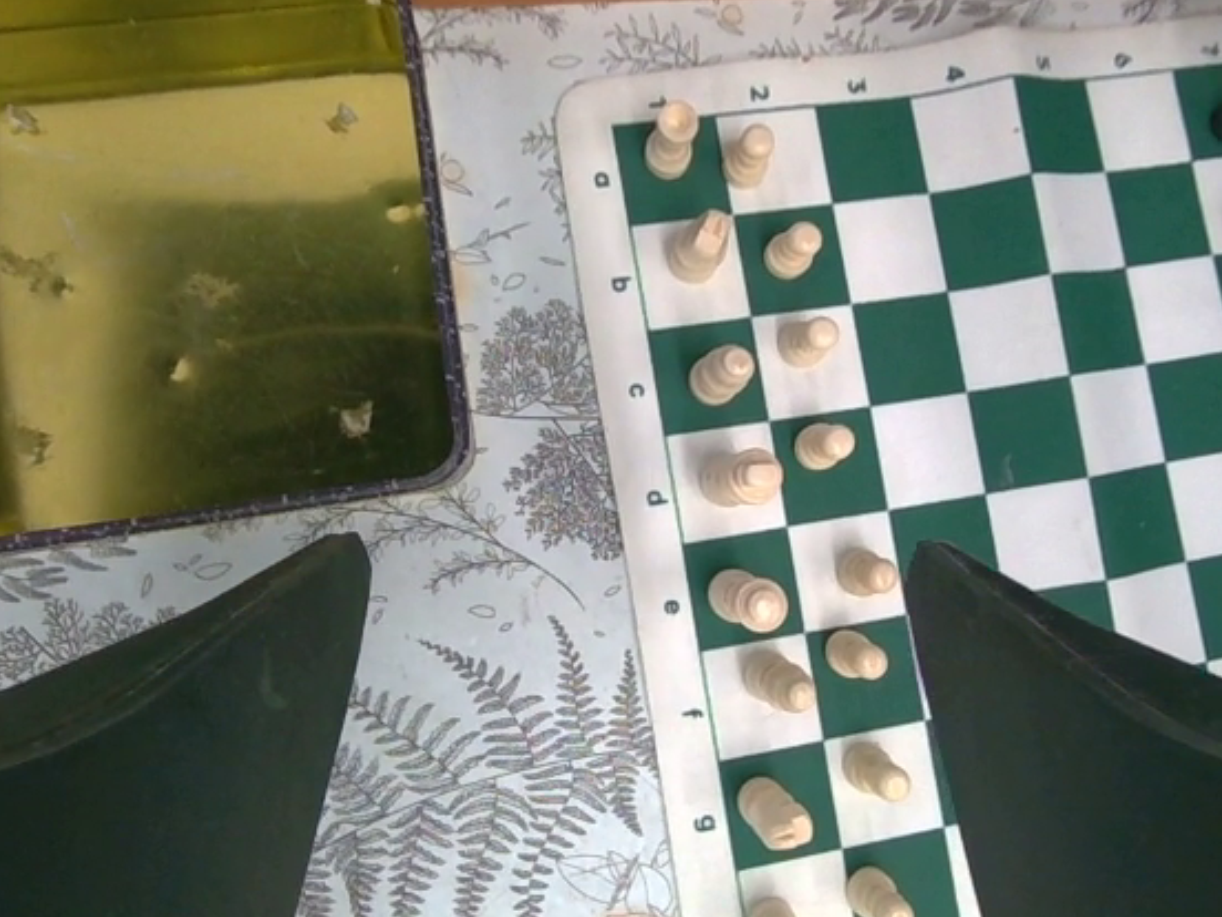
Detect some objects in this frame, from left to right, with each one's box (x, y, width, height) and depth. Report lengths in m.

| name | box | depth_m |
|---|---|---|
| beige chess piece | [644, 102, 56, 80] | 0.308 |
| beige chess piece | [706, 569, 82, 64] | 0.283 |
| beige chess piece | [724, 124, 51, 64] | 0.321 |

